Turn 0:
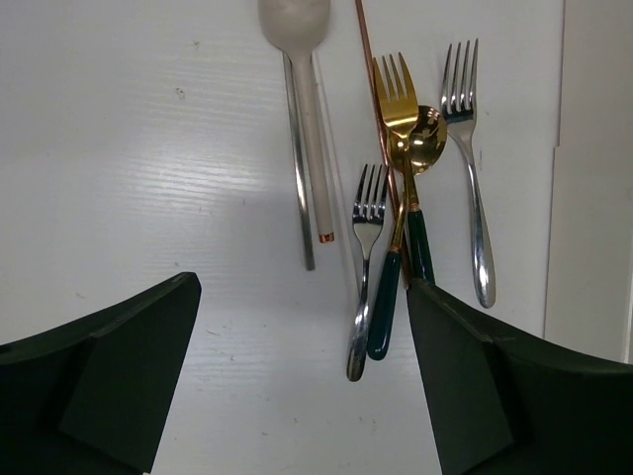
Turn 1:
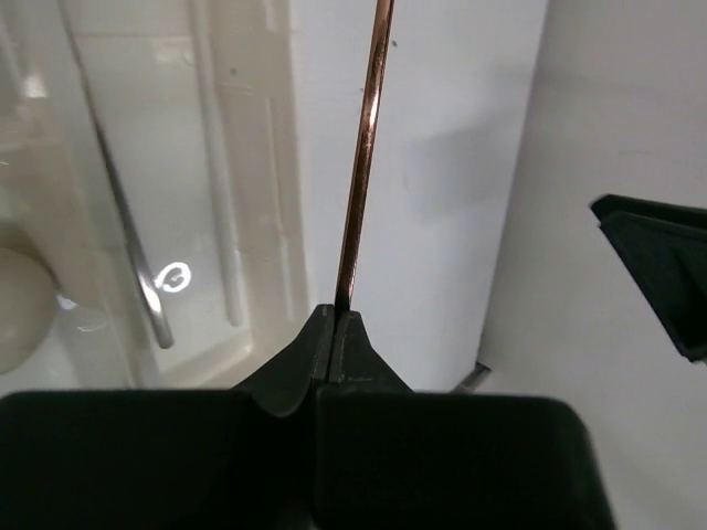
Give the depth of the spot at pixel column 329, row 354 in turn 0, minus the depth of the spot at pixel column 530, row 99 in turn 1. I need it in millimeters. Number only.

-217

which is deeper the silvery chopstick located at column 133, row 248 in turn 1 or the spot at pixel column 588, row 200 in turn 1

spot at pixel column 588, row 200 in turn 1

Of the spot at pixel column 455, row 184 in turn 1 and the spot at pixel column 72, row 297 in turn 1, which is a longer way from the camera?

spot at pixel column 455, row 184 in turn 1

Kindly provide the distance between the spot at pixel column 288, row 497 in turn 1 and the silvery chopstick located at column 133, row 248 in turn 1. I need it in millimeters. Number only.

175

